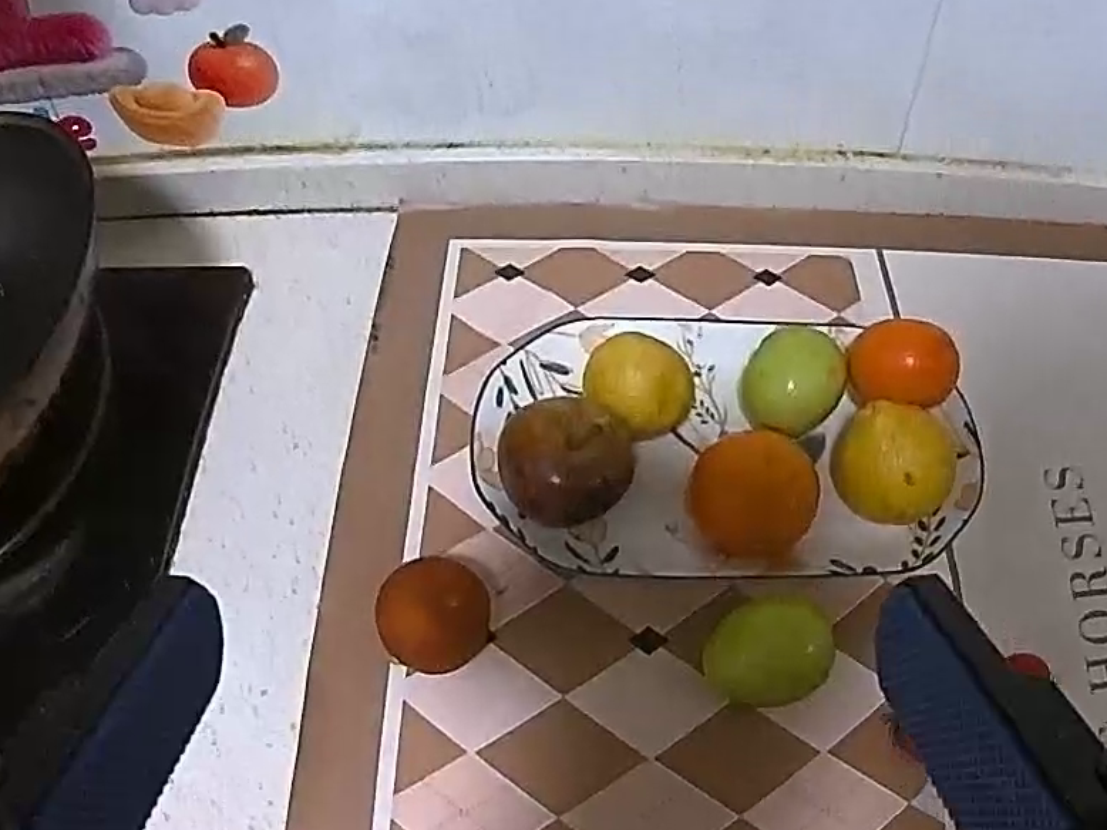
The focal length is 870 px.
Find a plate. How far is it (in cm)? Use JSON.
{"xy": [645, 534], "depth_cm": 43.3}
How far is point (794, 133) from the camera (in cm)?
55.3
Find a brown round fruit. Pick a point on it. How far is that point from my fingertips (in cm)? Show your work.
Where the fingertips would meet: at (542, 561), depth ≈ 13.1 cm
Brown round fruit: at (565, 457), depth ≈ 40.0 cm
Ahead = object depth − fingertip depth = 40.0 − 13.1 = 26.9 cm
Right of the fingertips ≈ 1.0 cm
Down from the fingertips ≈ 2.2 cm
Straight-line distance = √(ahead² + right² + down²) = √(26.9² + 1.0² + 2.2²) = 27.0 cm
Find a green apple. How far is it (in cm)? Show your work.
Position in the image: (794, 379)
Edge pixels: (748, 358), (837, 403)
Size in pixels = √((837 − 748)² + (403 − 358)²) = 100 px
Real size ≈ 5.3 cm
Distance = focal length × real size / size in pixels = 870 × 5.3 / 100 = 46.1 cm
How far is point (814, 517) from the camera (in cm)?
40.5
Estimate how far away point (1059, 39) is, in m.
0.47
